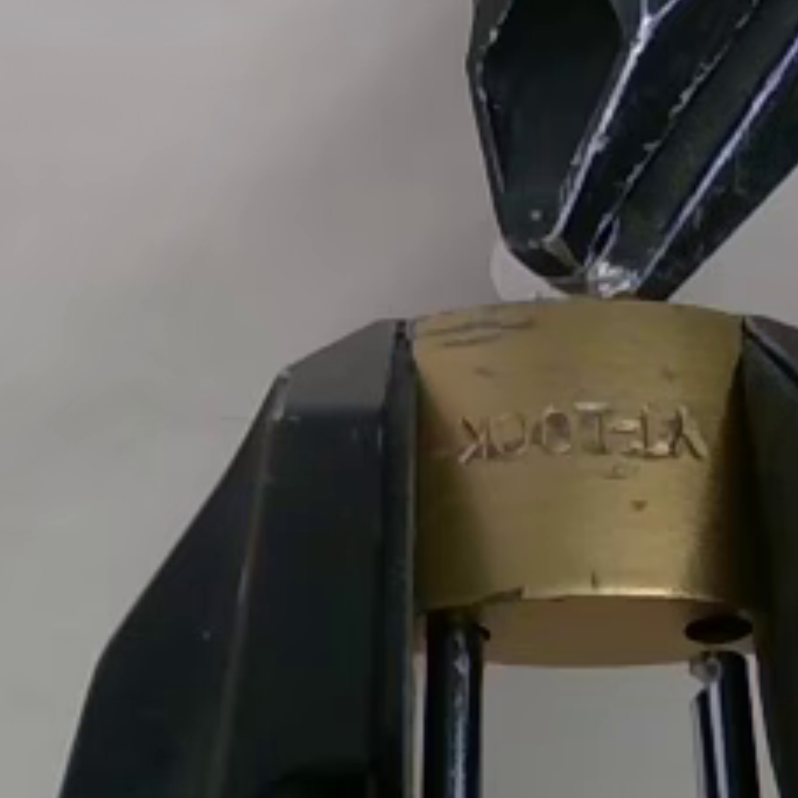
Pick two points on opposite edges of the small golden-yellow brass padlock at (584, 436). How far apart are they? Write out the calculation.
Real span ≈ 2.4 cm
Endpoints: (583, 302), (588, 662)
Apparent span = sqrt((588 - 583)^2 + (662 - 302)^2) = 360 px
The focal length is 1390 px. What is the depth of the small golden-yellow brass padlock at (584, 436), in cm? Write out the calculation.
Depth = focal length * real span / apparent span = 1390 * 2.4 / 360 = 9.3 cm
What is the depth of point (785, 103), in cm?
9.9
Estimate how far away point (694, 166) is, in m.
0.10
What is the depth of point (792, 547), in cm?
8.1
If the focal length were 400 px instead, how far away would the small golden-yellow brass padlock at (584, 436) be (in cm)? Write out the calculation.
Depth = focal length * real span / apparent span = 400 * 2.4 / 360 = 2.7 cm
